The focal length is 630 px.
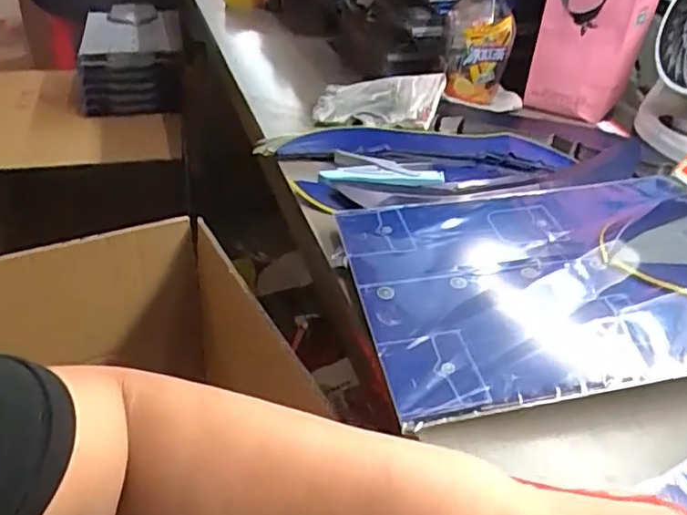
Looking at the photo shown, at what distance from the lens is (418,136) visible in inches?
35.45

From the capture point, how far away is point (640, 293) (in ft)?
1.851

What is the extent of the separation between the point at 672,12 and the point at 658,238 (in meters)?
0.379

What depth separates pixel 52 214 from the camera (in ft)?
5.779

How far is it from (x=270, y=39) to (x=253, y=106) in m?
0.462

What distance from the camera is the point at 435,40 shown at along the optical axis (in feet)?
3.393

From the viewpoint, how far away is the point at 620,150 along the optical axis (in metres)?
0.847

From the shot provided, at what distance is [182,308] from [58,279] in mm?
209

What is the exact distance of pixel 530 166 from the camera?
0.835 meters

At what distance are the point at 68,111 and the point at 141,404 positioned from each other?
2057 millimetres

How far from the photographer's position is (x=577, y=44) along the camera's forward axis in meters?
0.935

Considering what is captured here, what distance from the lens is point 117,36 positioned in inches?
80.92

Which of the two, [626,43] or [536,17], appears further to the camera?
[536,17]

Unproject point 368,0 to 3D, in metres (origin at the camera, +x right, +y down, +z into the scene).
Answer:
(0.046, -0.475, 1.159)

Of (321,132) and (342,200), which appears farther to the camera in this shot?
(321,132)

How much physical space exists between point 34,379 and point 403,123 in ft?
2.299

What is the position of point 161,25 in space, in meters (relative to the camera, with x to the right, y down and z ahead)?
(-0.668, -0.854, 2.295)

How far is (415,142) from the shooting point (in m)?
0.888

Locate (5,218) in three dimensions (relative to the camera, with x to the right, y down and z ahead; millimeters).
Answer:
(-967, -112, 1797)

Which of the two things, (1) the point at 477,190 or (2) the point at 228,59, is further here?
(2) the point at 228,59

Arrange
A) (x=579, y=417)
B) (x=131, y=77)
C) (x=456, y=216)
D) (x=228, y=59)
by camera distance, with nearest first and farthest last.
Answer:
1. (x=579, y=417)
2. (x=456, y=216)
3. (x=228, y=59)
4. (x=131, y=77)

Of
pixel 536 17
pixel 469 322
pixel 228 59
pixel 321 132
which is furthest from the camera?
pixel 228 59
